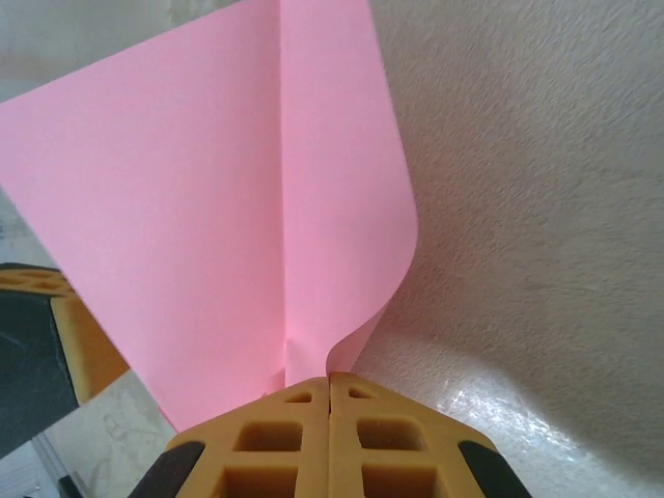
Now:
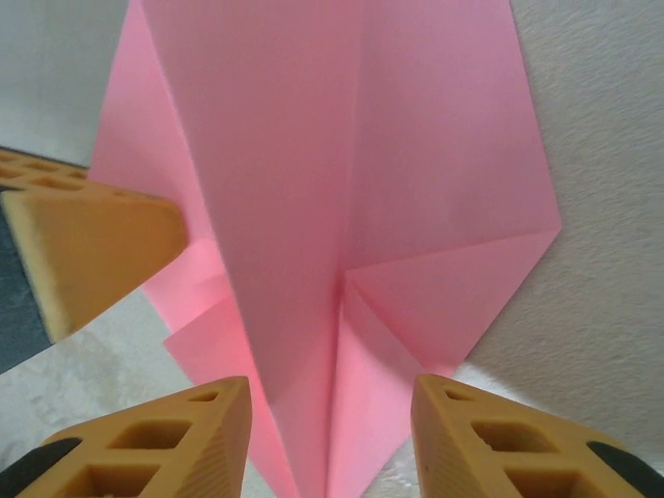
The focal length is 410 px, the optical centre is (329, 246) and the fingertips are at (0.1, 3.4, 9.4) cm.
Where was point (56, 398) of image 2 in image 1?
[118, 415]
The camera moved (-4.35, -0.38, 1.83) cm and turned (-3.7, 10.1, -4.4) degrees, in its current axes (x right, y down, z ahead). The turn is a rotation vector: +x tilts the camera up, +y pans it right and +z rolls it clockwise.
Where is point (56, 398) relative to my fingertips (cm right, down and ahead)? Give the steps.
In image 1: (118, 415)
Lens distortion: small
With the camera's turn undone = (118, 415) rotated by (3.7, -10.1, 4.4) degrees = (10, 382)
Shift in x = 10 − 56 = -46 px
Pixels from centre = 10 − 329 = -319 px
Depth = (focal length × move right − pixels from centre × move ahead) ÷ shift = (410 × (-4.35) − (-319) × 1.83) ÷ (-46) = (-1783.5 − (-583.77)) ÷ (-46) = -1199.73 ÷ (-46) = 26.1 cm
Right of the camera ≈ -17.6 cm
Down from the camera ≈ 9.8 cm
From the fingertips = (right, down, depth) − fingertips = (-17.6, 9.8, 26.1) − (0.1, 3.4, 9.4) = (-17.7, 6.4, 16.7) cm
If I closed now, would that point be between the fingertips? no
